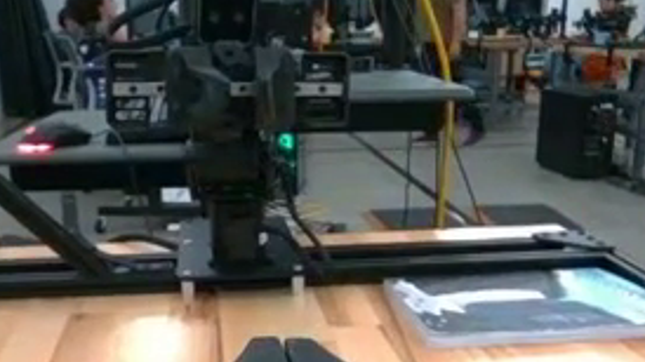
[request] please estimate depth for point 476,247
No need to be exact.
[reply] Close to 82 centimeters.
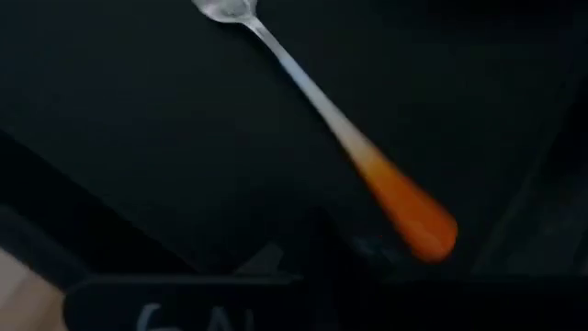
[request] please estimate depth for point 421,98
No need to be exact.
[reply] Close to 14 centimeters.
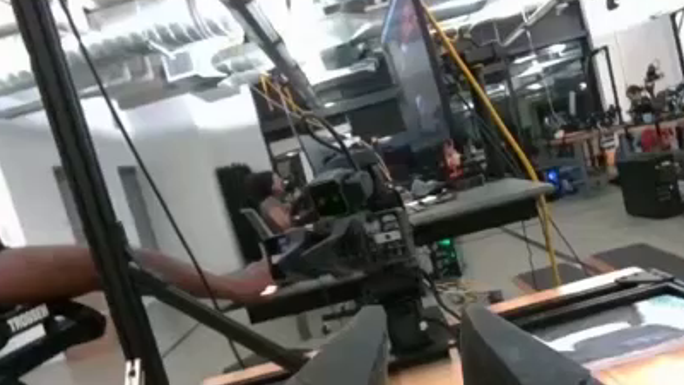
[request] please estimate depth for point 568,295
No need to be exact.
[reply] Close to 79 centimeters.
